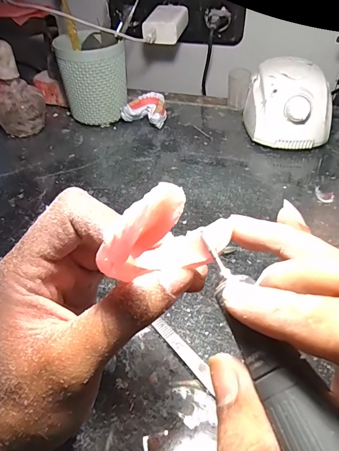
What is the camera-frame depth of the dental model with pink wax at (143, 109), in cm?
52.2
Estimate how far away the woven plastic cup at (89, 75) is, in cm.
50.6
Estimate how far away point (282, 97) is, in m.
0.441
